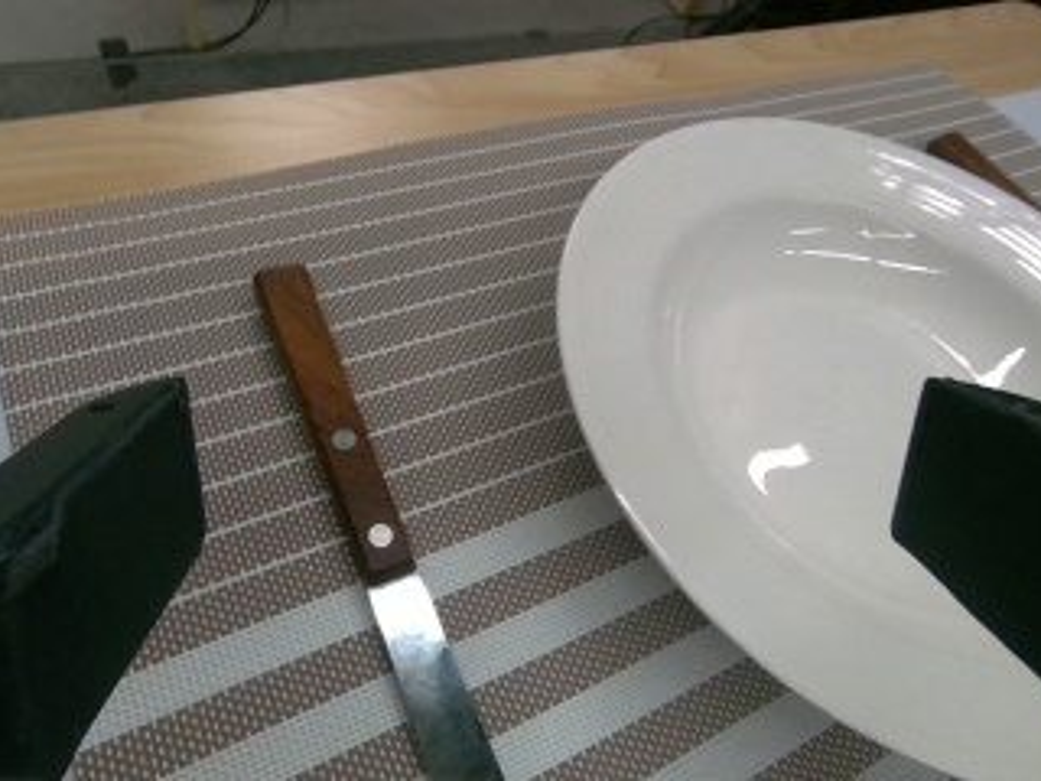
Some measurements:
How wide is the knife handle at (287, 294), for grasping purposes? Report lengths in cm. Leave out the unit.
1.4
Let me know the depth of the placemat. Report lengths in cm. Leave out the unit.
17.2
